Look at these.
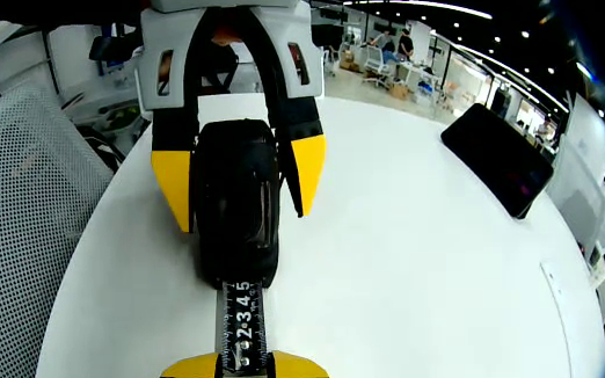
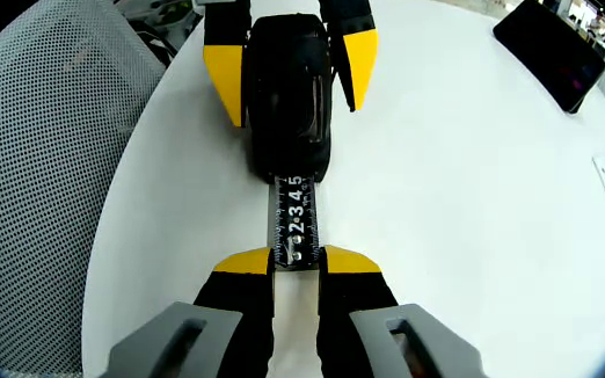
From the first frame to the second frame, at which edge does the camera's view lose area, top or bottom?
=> top
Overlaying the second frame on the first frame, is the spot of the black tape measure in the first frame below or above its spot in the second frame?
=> below
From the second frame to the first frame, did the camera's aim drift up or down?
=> up
